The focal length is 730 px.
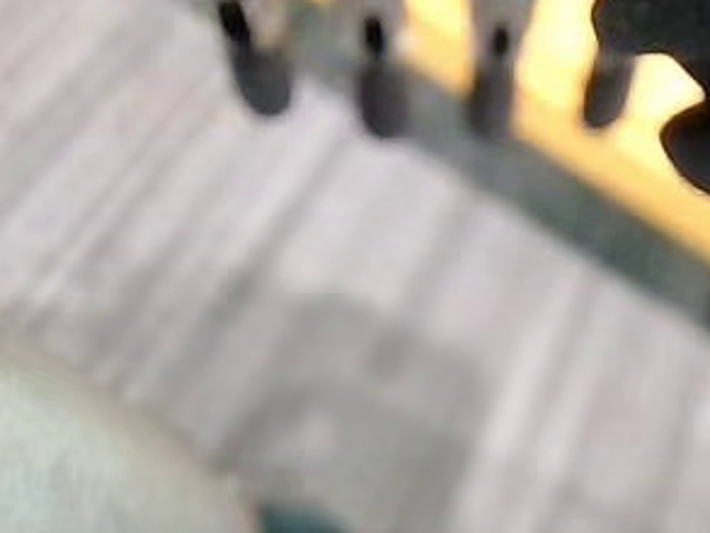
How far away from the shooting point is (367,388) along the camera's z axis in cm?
51.0

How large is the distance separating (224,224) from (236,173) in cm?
4.1

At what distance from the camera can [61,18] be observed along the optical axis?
0.548 metres

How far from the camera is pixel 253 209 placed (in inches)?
20.97

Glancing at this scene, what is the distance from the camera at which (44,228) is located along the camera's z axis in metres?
0.496

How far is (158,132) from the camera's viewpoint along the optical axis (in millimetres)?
535

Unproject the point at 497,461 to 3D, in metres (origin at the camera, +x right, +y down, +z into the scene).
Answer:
(0.103, 0.140, 0.515)

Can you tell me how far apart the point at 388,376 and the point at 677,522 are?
246 millimetres

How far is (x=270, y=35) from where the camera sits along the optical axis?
0.149 meters

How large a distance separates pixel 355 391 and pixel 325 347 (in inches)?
1.44

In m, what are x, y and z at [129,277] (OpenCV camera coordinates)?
(-0.149, 0.008, 0.498)

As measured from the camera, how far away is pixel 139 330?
1.602 feet

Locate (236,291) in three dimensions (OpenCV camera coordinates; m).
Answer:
(-0.081, 0.018, 0.511)

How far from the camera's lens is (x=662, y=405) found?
0.560 metres

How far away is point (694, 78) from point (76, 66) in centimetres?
53.5

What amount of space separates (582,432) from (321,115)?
314 millimetres

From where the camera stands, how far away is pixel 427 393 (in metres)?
0.519
